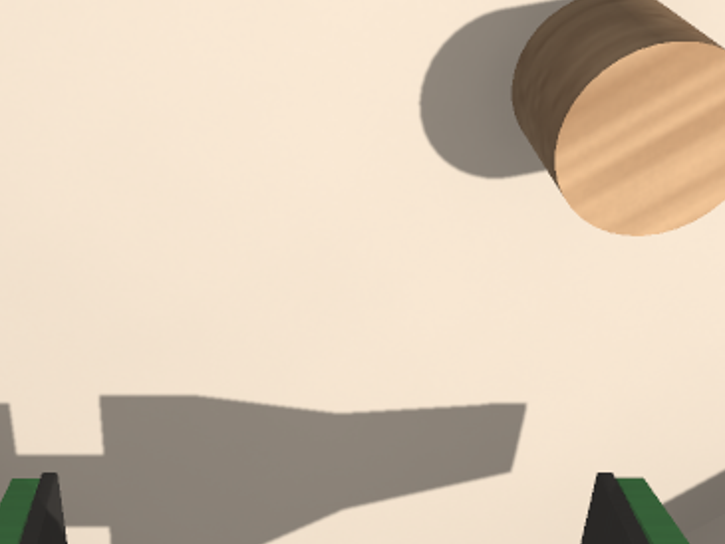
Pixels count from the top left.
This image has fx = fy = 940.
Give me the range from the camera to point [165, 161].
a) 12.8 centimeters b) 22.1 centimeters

a) 12.8 centimeters

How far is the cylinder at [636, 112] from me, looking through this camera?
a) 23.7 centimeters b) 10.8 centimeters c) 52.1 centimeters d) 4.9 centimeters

b) 10.8 centimeters

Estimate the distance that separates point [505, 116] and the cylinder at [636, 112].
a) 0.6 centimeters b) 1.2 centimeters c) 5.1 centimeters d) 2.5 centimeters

d) 2.5 centimeters

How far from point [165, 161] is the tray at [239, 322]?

2.8 centimeters.

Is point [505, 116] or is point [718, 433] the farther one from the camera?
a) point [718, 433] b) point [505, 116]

a) point [718, 433]

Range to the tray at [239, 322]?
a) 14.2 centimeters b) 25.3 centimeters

a) 14.2 centimeters

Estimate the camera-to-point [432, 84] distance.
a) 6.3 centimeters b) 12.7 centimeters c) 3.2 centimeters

b) 12.7 centimeters

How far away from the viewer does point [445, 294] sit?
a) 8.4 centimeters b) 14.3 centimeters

b) 14.3 centimeters

